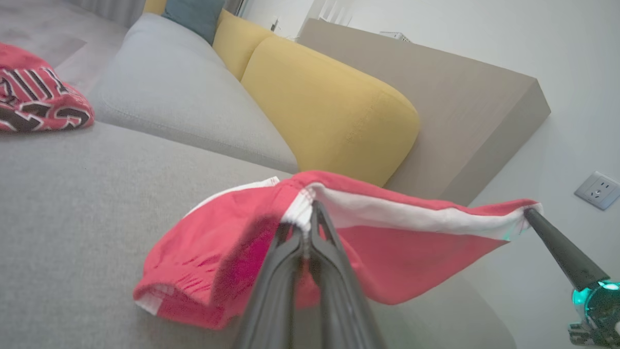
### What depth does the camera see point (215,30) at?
About 2.42m.

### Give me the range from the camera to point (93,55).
About 1.59m.

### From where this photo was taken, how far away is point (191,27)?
About 2.26m.

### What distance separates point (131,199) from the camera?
About 0.26m.

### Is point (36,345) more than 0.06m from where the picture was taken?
Yes.

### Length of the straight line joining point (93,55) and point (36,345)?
About 2.11m.

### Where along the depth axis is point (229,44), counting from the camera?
About 1.95m.

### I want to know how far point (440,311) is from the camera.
About 0.41m.

